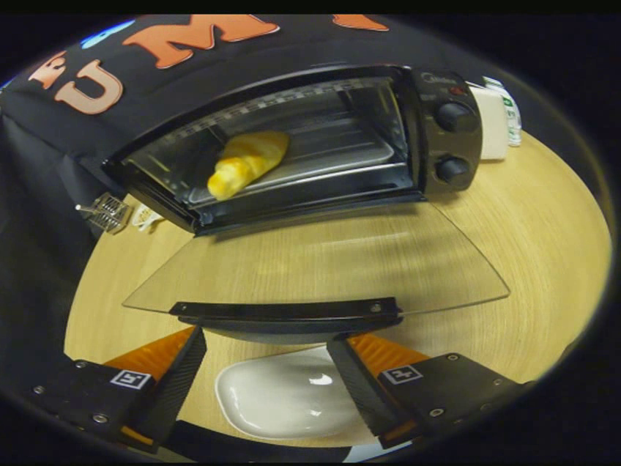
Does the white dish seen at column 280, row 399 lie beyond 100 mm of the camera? Yes
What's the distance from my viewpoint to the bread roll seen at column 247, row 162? ~232 mm
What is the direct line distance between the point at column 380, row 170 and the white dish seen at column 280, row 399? ~265 mm
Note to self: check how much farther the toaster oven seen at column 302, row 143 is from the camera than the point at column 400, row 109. ~127 mm
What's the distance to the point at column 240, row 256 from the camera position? ~293 mm
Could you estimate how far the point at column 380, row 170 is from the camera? ~222 mm
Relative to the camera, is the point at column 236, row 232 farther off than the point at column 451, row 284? Yes
